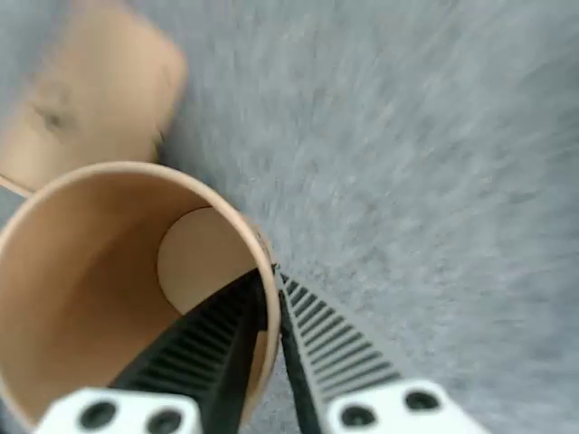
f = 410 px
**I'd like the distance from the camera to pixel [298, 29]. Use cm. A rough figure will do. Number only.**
20

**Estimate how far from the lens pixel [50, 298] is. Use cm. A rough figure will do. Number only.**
13

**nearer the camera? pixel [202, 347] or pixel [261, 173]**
pixel [202, 347]

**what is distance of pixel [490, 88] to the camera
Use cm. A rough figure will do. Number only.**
18

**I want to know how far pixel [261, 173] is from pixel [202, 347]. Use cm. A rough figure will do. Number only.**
13

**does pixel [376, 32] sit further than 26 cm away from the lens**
Nope

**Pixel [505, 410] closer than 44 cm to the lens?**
Yep

